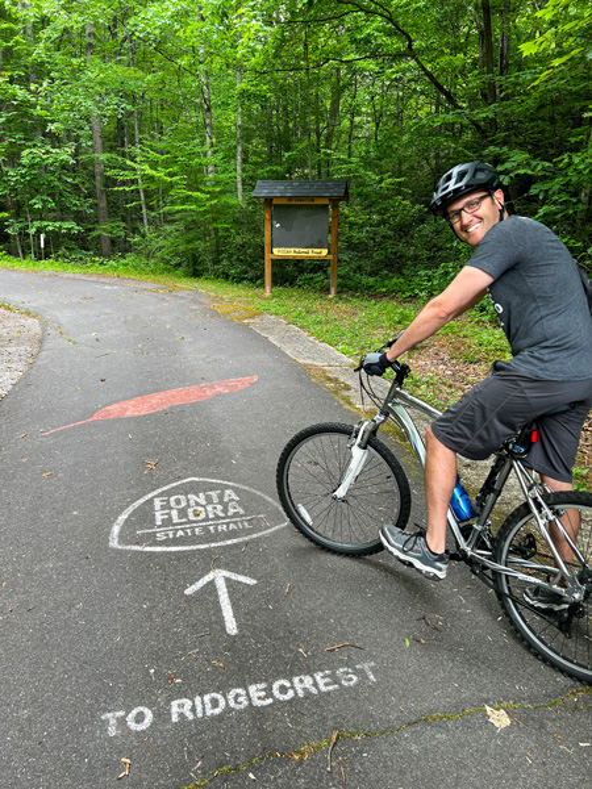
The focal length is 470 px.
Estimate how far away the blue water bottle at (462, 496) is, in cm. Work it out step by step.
Edges: (456, 478), (473, 516)
True span ≈ 22.6 cm
Span in pixels = √((473 − 456)² + (516 − 478)²) = 42 px
Depth = focal length × true span / span in pixels = 470 × 22.6 / 42 = 252.9 cm
